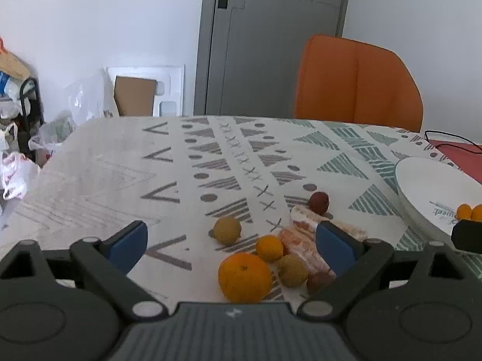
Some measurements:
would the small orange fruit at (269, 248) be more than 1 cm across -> Yes.
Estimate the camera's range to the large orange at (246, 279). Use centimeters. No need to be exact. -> 20 cm.
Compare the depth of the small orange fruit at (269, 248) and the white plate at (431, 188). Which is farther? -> The white plate.
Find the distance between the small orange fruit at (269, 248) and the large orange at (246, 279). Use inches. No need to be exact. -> 2 in.
